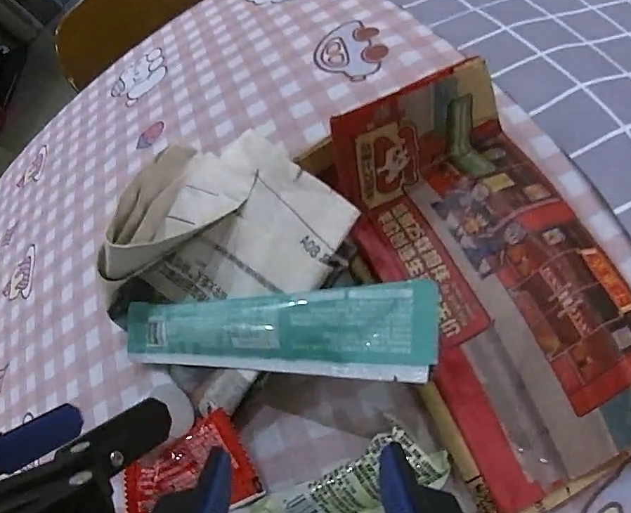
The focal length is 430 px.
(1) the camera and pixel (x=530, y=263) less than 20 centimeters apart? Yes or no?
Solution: yes
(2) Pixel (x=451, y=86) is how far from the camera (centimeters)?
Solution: 16.2 centimeters
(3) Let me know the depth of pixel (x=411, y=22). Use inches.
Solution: 10.0 inches
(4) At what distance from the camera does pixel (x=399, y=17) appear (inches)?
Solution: 10.3 inches
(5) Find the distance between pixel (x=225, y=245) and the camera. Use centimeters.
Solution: 20.6 centimeters
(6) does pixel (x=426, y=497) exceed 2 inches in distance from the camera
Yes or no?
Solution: yes
